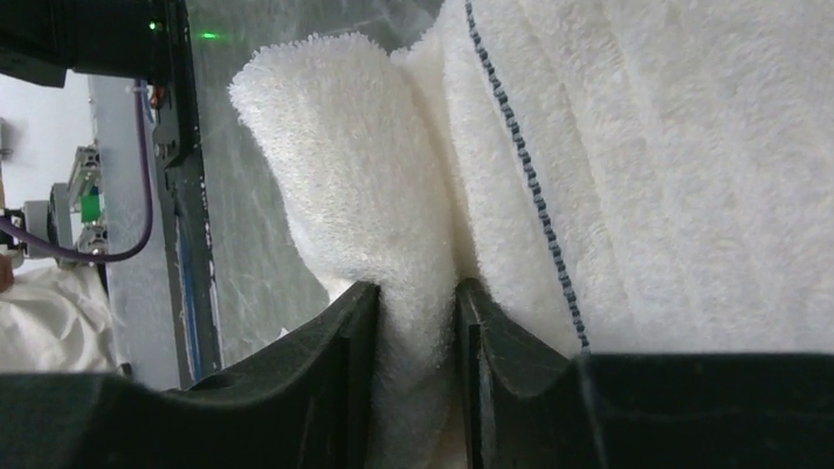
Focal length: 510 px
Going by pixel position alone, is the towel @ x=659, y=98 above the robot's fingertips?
yes
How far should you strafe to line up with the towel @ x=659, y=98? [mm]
46 millimeters to the right
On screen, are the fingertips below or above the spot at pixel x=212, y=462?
above
